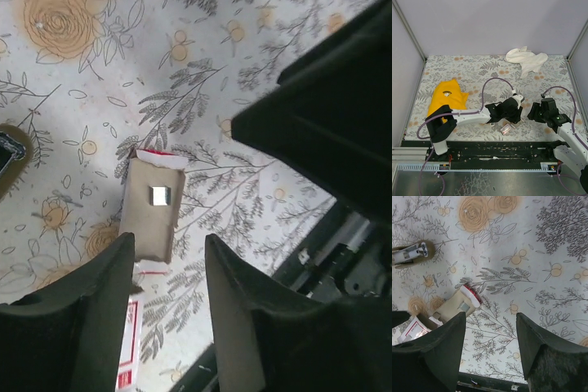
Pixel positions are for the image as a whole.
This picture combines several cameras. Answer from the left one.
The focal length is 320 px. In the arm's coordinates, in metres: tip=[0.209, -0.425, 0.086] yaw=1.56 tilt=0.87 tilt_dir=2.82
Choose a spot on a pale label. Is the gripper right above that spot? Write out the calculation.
Pale label: at (127, 353)
Going straight down, the gripper lands at: (134, 221)
Offset right in the image ~ -0.008 m
Offset up in the image ~ -0.085 m
Image right, in the arm's axes = (cos(yaw), sin(yaw)) = (cos(1.56), sin(1.56)) = (0.011, 1.000)
Image up, in the arm's axes = (-sin(yaw), cos(yaw)) = (-1.000, 0.011)
Move = offset right * image right + offset up * image up = -0.008 * (0.011, 1.000) + (-0.085) * (-1.000, 0.011) = (0.085, -0.009) m
New position = tip + move = (0.209, -0.425) + (0.085, -0.009) = (0.294, -0.434) m
Length of the move = sqrt(0.085**2 + (-0.009)**2) = 0.085 m
Lined up (within 0.02 m)? 0.085 >= 0.02, so no
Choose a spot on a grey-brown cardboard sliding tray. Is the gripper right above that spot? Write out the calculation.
Grey-brown cardboard sliding tray: at (152, 220)
Going straight down, the gripper lands at: (134, 221)
Offset right in the image ~ 0.013 m
Offset up in the image ~ 0.000 m
Image right, in the arm's axes = (cos(yaw), sin(yaw)) = (cos(1.56), sin(1.56)) = (0.011, 1.000)
Image up, in the arm's axes = (-sin(yaw), cos(yaw)) = (-1.000, 0.011)
Move = offset right * image right + offset up * image up = 0.013 * (0.011, 1.000) + 0.000 * (-1.000, 0.011) = (0.000, 0.013) m
New position = tip + move = (0.209, -0.425) + (0.000, 0.013) = (0.209, -0.412) m
Length of the move = sqrt(0.000**2 + 0.013**2) = 0.013 m
Lined up (within 0.02 m)? 0.013 < 0.02, so yes
